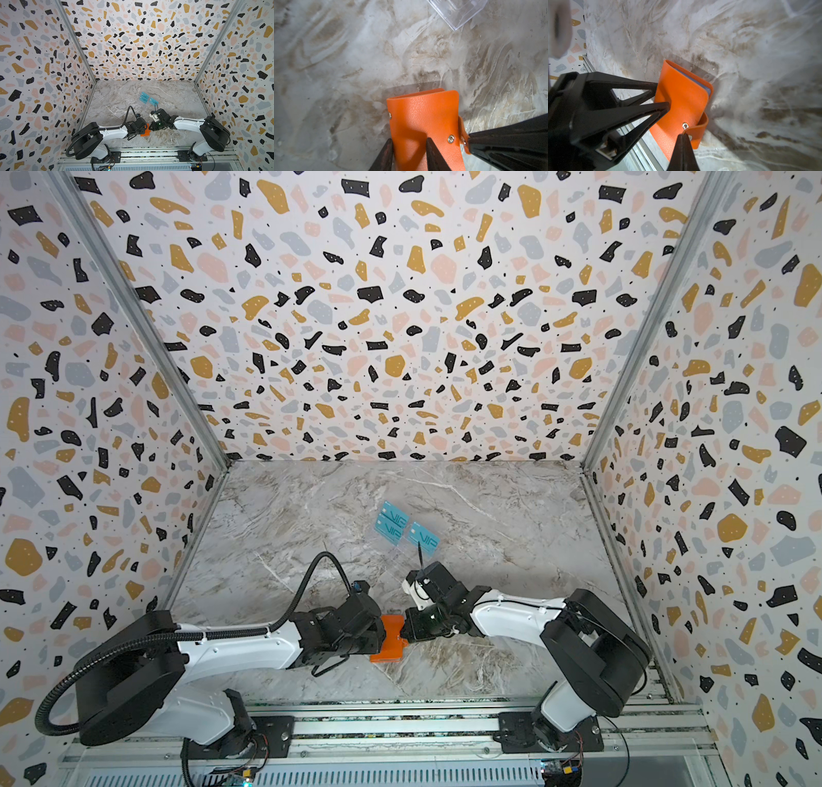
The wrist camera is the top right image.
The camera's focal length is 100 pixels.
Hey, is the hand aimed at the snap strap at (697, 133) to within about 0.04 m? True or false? True
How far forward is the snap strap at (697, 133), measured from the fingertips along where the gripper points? 0.006 m
